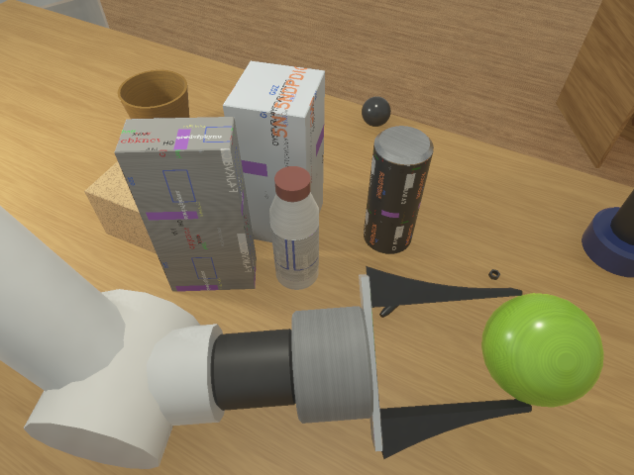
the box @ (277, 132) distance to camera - 39.8 cm
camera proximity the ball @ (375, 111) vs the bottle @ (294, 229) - the bottle
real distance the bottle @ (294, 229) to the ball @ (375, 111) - 28.3 cm
